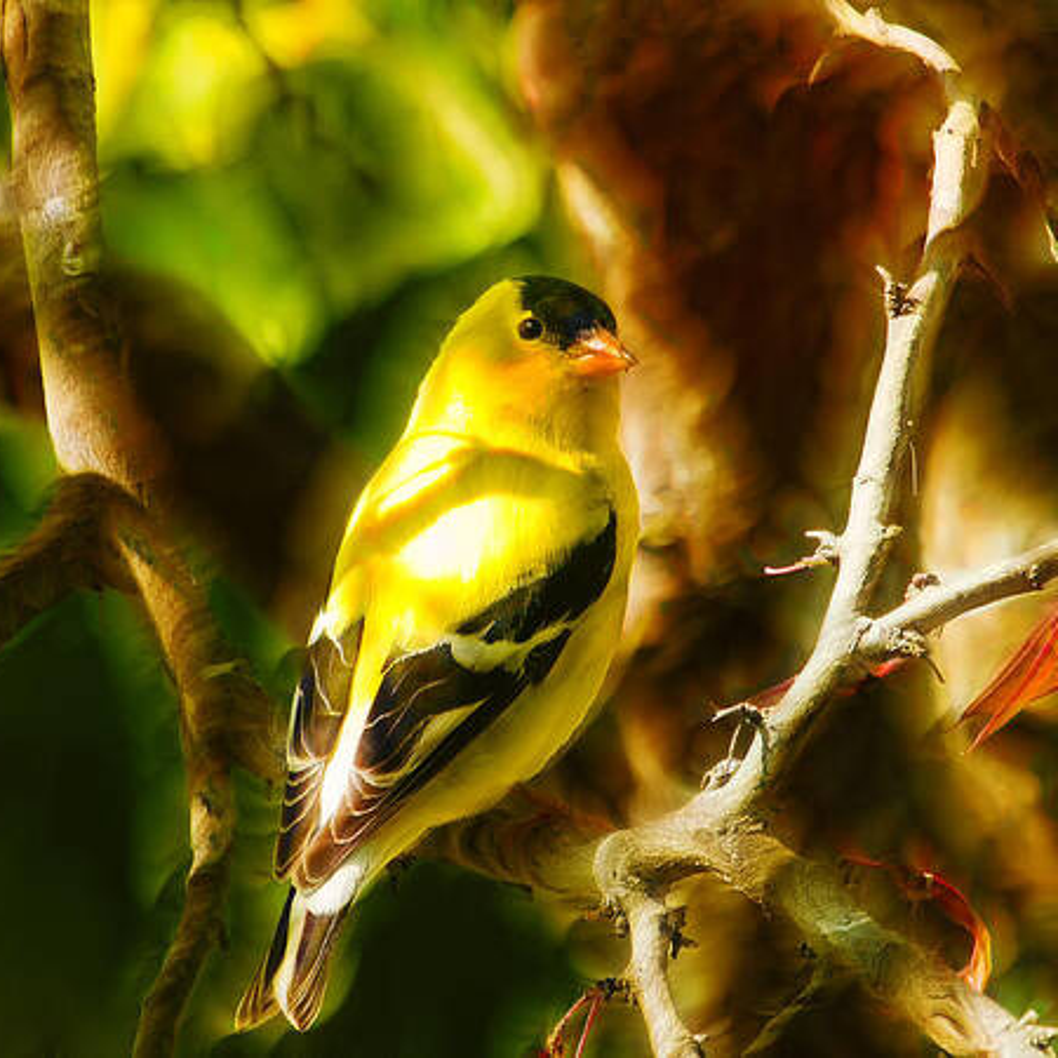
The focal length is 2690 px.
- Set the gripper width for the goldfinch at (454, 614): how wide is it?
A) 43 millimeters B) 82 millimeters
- A
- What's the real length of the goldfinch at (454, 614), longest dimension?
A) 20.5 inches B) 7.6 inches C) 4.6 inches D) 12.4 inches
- C
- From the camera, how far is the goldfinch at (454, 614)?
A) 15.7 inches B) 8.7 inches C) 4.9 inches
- A
